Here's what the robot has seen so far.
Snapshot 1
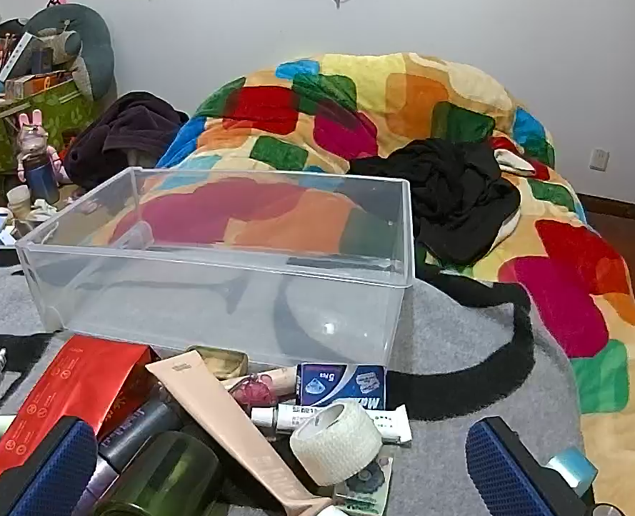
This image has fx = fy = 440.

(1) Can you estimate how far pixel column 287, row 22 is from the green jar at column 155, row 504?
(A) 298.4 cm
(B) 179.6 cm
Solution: B
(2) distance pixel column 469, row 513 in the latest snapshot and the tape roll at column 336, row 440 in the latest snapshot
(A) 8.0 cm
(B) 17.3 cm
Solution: A
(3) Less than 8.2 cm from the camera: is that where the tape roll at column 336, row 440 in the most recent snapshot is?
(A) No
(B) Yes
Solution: A
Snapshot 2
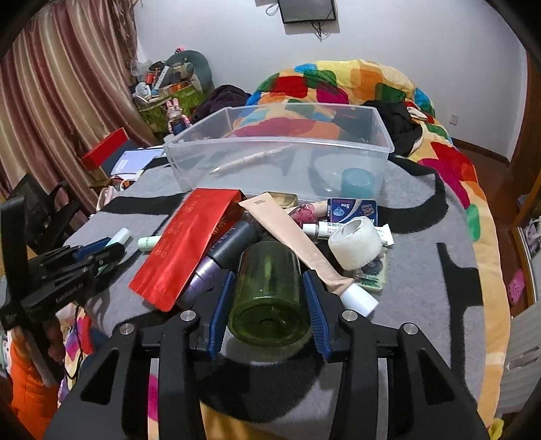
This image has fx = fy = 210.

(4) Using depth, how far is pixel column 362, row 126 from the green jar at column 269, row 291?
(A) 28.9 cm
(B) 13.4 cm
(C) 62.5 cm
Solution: A
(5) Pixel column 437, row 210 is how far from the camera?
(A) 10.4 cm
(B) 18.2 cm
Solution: B
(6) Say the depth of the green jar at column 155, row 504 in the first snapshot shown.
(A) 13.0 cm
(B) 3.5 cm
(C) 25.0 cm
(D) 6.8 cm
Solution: A
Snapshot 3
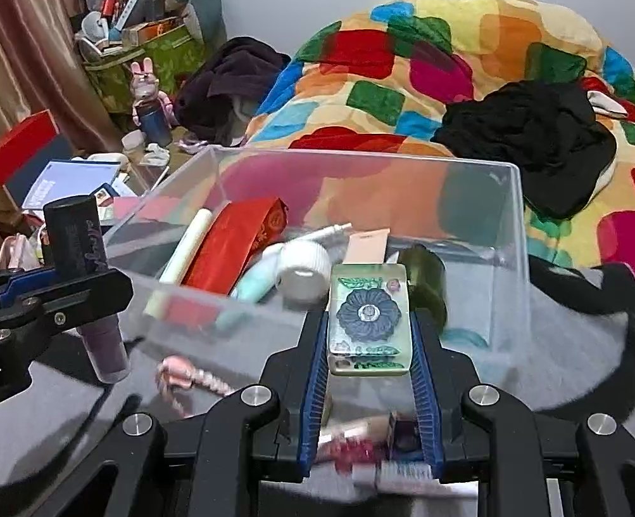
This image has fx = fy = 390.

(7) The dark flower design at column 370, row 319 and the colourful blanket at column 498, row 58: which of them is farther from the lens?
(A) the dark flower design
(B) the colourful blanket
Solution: B
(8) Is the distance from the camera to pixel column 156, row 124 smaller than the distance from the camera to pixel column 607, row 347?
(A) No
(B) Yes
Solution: A
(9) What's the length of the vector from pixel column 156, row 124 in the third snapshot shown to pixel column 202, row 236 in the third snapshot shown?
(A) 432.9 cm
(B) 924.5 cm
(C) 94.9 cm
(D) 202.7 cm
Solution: C
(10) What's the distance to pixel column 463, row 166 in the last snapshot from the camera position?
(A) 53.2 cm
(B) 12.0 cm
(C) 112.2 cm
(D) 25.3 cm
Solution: D
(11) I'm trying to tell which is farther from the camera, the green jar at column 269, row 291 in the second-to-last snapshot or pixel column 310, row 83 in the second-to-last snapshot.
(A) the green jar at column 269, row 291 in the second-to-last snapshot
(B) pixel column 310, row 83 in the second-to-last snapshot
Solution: B
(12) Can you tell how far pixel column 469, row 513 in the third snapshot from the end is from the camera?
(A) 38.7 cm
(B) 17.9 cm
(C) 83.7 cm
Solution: B
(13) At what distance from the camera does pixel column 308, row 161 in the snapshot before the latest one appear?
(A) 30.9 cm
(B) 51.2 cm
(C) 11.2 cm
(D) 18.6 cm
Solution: D
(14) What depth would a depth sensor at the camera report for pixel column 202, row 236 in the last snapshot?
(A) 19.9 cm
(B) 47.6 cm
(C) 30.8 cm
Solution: C
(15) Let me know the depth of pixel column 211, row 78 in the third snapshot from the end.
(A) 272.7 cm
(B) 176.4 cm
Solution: B
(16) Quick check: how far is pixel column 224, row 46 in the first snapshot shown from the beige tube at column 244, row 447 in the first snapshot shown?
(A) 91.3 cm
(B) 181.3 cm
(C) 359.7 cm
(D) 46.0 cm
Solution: B
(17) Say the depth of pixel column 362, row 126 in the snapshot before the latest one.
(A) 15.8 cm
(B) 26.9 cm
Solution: B
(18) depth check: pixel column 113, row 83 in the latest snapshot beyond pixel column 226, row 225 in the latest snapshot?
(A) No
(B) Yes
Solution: B
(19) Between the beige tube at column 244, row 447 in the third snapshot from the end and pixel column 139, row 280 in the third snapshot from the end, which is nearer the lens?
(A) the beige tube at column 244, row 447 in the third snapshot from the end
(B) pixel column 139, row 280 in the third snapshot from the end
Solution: A
